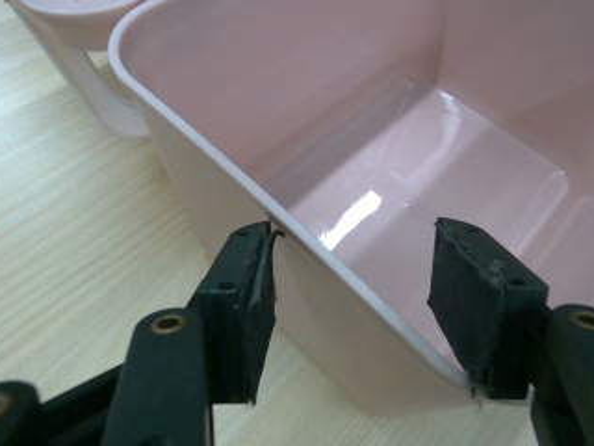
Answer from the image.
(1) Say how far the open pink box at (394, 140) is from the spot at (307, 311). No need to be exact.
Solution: around 17 cm
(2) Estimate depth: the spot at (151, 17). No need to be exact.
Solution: around 12 cm
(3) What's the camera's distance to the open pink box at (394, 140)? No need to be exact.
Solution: around 27 cm
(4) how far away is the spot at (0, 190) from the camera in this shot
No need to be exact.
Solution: around 25 cm
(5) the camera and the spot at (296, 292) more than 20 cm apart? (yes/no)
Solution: no
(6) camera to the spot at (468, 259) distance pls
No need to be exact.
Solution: around 8 cm
